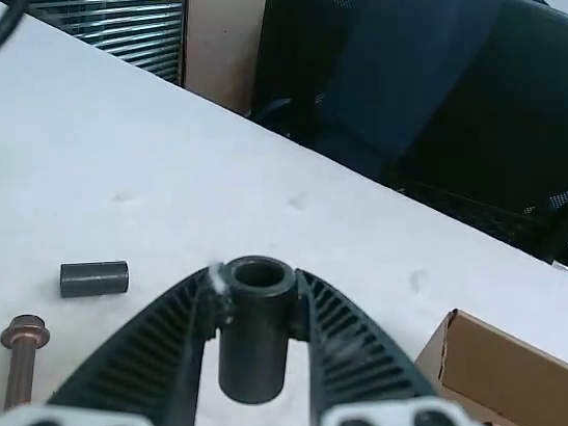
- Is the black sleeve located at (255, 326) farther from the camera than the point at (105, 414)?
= Yes
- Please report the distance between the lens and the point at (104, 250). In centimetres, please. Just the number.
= 31.9
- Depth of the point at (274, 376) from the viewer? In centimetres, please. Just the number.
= 13.4
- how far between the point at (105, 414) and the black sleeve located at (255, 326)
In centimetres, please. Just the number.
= 4.9
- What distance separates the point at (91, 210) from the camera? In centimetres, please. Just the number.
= 34.6
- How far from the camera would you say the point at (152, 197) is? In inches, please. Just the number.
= 14.8
